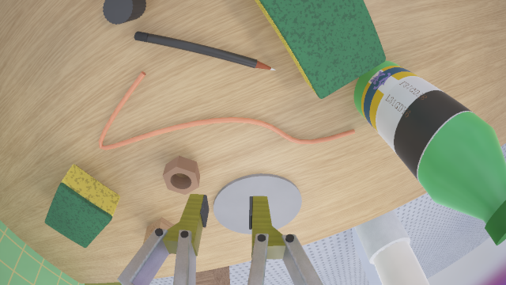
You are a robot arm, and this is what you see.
The forward distance from the fingertips along the gripper's pointing direction to the cap at pixel (123, 10) is 4.2 cm.
Seen from the camera, the bottle lies at a depth of 10.8 cm.
The side of the gripper that the sponge at pixel (81, 207) is on is the left.
In the left-right direction, the coaster at pixel (256, 184) is displaced from the claw by 1.9 cm to the right.
The left/right gap between the gripper fingers and the cap at pixel (123, 10) measures 6.8 cm to the left.
